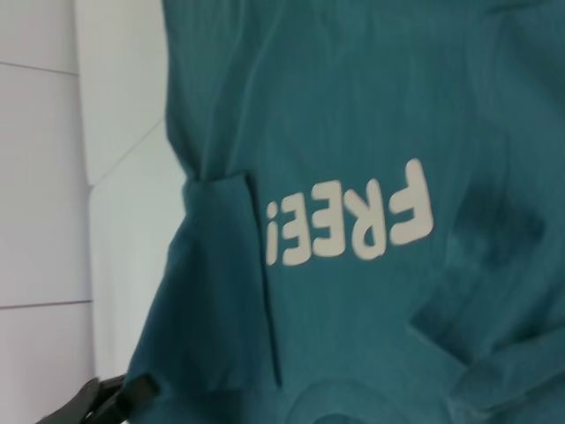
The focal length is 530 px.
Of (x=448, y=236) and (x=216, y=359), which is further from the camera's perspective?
(x=216, y=359)

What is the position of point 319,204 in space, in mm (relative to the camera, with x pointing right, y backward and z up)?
(23, -398, 8)

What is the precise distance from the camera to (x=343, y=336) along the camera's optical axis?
1.222ft

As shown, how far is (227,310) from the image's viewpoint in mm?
495

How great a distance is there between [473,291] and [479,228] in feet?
0.117

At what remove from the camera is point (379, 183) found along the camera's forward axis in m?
0.348

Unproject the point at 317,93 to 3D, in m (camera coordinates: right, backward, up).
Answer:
(0.022, -0.401, 0.091)

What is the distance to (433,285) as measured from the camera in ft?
1.014

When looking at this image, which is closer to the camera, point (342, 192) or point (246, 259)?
point (342, 192)

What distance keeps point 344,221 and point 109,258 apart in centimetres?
52.4

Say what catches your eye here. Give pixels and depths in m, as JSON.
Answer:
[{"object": "folded sleeve", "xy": [224, 265], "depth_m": 0.498}]

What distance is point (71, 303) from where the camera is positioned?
876mm

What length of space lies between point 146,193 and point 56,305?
31.2 cm

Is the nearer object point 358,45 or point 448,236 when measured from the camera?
point 448,236

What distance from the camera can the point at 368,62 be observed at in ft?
1.172

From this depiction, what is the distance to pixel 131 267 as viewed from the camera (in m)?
0.722

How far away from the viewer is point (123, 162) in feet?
2.466

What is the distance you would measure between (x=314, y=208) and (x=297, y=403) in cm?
15.2
